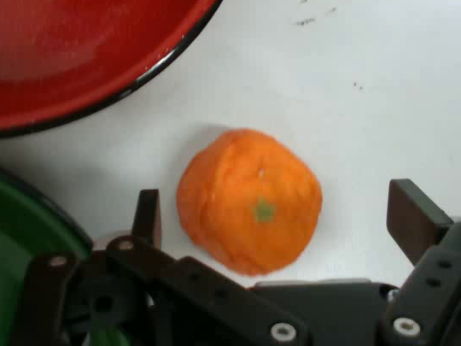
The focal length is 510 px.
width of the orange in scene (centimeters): 6.4
